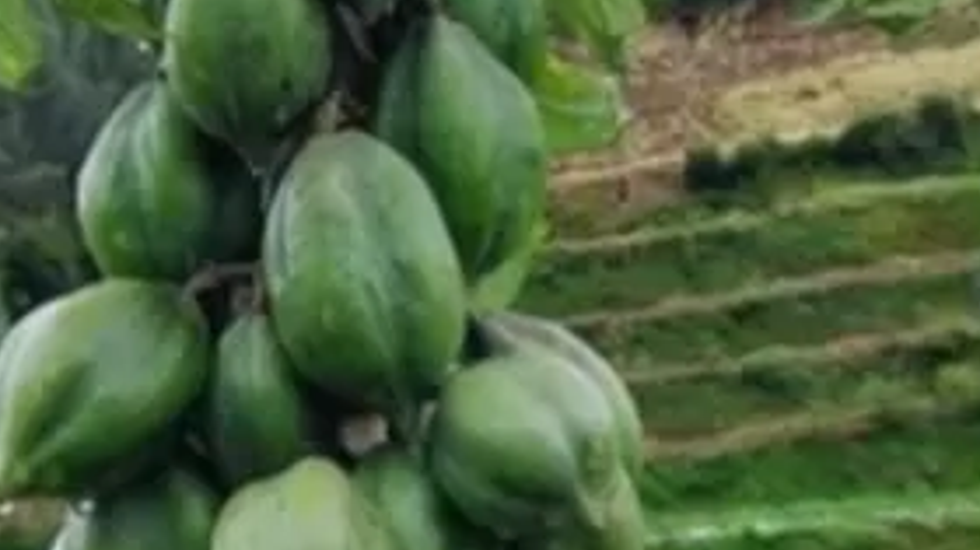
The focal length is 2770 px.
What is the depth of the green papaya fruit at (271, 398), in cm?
175.3
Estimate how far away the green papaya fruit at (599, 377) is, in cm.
185.9
